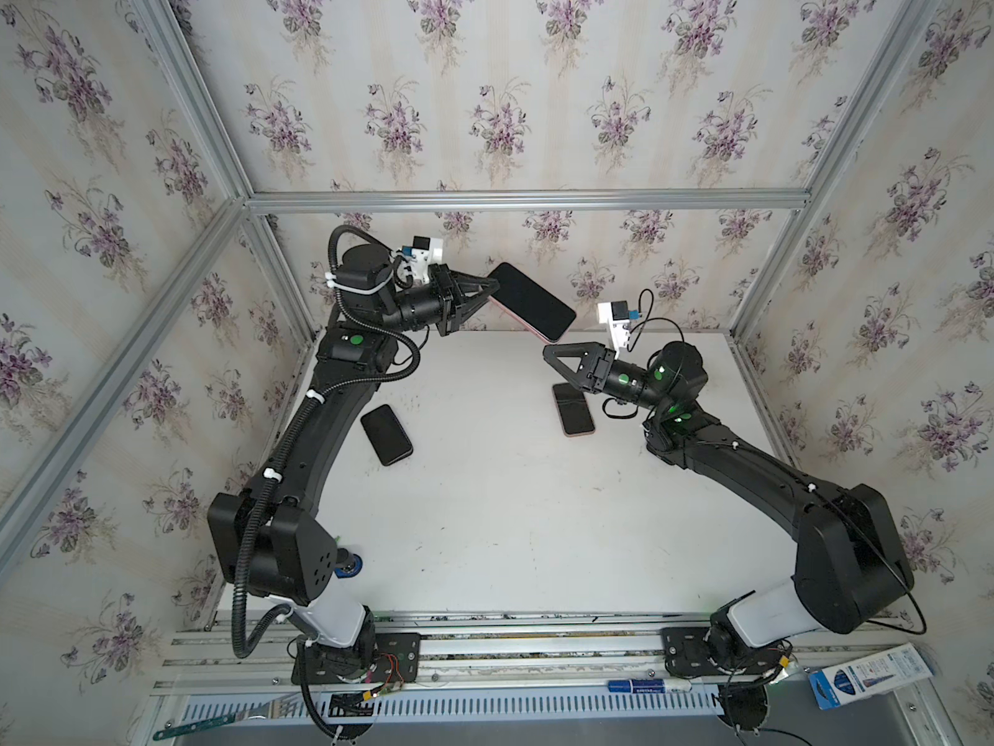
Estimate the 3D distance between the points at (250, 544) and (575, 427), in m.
0.744
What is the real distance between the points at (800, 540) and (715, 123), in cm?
81.8
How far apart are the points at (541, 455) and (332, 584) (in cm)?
53.3
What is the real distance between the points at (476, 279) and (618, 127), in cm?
51.1
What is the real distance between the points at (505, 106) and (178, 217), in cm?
63.4
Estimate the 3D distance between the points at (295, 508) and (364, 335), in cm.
22.4
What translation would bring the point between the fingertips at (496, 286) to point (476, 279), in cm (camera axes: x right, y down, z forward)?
-3.0, -0.7, -1.6
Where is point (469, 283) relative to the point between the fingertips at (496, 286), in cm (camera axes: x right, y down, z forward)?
-3.9, -0.1, -1.6
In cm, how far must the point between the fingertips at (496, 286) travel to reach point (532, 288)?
5.7
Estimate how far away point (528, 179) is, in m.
1.000
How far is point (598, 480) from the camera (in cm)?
96.0
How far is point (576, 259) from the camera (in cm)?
115.0
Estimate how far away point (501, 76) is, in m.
0.859
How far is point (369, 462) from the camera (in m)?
0.982
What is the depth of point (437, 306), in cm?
63.7
